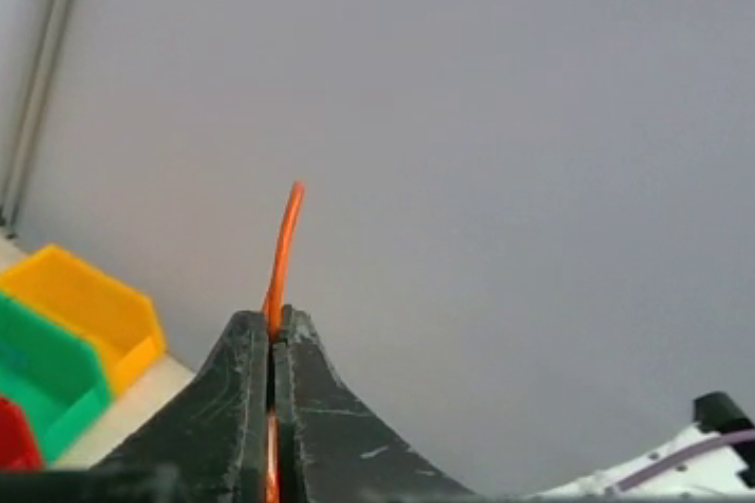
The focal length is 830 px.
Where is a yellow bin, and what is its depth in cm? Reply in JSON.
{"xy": [53, 282], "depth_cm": 98.2}
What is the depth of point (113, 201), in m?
1.085
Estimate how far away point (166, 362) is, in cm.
99.9
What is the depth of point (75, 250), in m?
1.145
